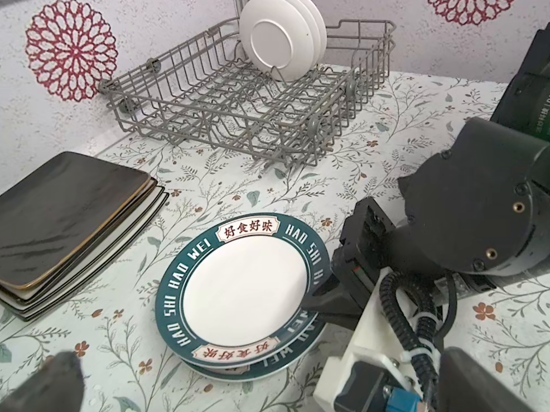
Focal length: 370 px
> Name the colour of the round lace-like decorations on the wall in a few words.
Red
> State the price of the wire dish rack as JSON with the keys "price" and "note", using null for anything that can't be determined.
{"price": null, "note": "The price can't be told from the photo."}
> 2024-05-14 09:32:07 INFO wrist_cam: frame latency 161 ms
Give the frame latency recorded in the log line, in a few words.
161 ms
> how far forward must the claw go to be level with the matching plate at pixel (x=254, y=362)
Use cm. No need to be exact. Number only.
16
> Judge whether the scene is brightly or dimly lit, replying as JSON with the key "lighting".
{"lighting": "bright"}
